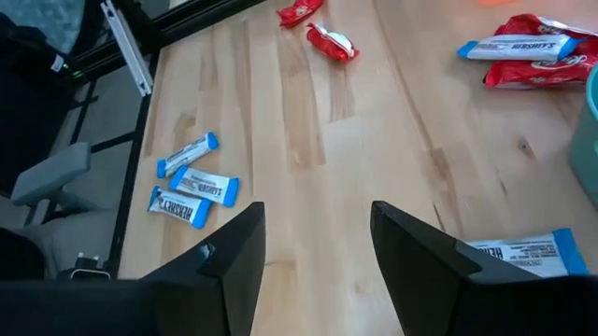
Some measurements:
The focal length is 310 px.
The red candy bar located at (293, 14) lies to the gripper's left.
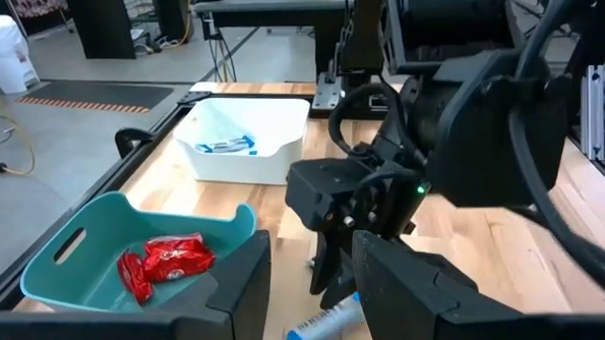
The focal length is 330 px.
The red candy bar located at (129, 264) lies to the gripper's left.
